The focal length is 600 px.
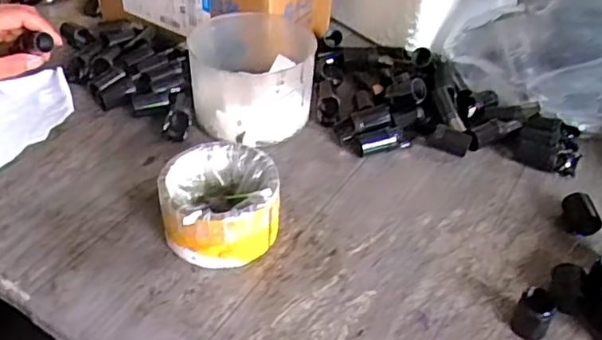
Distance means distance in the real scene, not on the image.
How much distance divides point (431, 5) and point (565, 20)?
0.438 feet

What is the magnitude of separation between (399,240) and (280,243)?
9.0 cm

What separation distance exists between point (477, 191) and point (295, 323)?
0.21 metres

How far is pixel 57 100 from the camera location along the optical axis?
1.888 ft

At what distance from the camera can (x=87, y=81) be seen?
595 millimetres

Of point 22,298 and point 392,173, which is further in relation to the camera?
point 392,173

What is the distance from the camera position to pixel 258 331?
1.288ft

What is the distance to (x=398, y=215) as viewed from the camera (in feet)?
1.59

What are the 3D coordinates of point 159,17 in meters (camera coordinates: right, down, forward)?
(-0.155, -0.167, 0.660)

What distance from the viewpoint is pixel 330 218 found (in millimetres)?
475

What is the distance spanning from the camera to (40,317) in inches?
15.76

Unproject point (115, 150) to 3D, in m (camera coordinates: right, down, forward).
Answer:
(-0.163, -0.017, 0.529)

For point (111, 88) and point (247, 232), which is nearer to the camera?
point (247, 232)

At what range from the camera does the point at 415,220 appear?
1.578 feet

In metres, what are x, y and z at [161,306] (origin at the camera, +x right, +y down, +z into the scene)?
(-0.094, 0.092, 0.407)

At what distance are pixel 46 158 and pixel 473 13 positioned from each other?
437 mm

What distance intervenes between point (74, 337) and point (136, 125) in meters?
0.22

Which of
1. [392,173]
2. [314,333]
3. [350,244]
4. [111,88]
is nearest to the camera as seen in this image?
[314,333]

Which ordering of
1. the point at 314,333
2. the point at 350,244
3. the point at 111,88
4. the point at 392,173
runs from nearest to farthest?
the point at 314,333 < the point at 350,244 < the point at 392,173 < the point at 111,88

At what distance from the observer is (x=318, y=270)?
17.13 inches

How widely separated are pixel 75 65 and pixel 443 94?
0.37 meters

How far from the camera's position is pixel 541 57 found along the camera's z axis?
55.2cm
